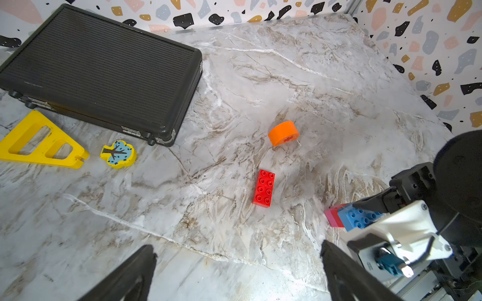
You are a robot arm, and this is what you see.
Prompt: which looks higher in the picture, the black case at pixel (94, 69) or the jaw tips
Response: In the picture, the black case at pixel (94, 69) appears higher than the jaw tips.

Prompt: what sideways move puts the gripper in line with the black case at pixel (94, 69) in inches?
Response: 10.4 inches left, roughly.

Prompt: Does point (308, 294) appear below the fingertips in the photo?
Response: Yes.

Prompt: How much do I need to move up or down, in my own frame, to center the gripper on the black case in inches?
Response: Estimate: 3.2 inches up.

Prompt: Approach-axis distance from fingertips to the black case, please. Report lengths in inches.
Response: 11.1 inches forward.

